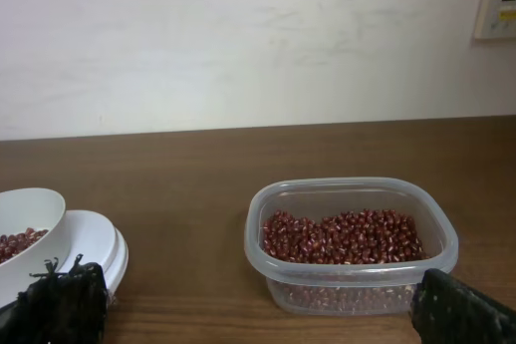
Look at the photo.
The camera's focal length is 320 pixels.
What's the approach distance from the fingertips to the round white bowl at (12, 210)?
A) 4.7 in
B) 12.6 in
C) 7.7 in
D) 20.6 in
C
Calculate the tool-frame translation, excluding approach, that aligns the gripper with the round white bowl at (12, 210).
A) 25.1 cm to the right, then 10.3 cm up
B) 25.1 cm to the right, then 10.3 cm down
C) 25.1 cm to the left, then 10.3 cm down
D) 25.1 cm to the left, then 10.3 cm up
C
